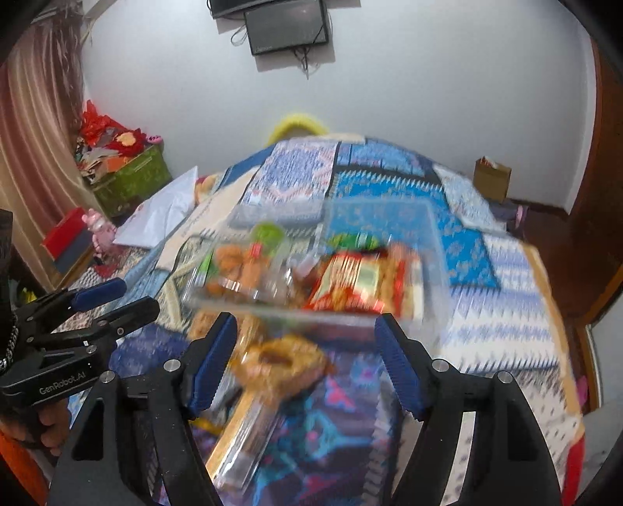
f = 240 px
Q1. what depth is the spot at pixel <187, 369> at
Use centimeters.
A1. Depth: 7.1 cm.

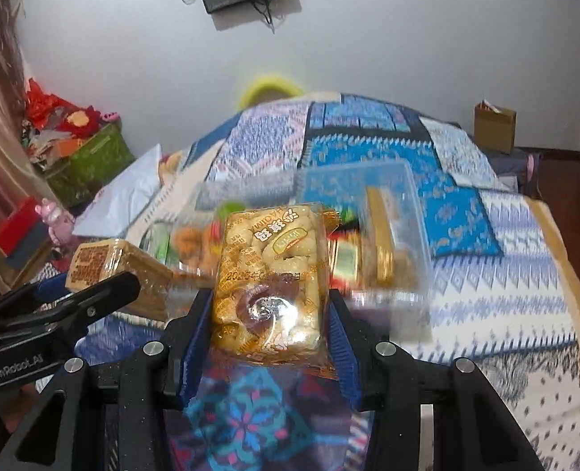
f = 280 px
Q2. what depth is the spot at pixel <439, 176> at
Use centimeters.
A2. Depth: 33.6 cm.

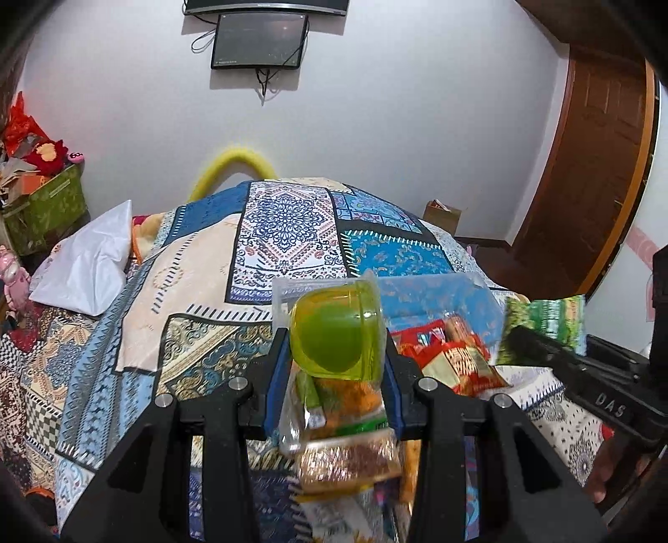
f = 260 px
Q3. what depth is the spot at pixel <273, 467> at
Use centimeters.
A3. Depth: 17.5 cm.

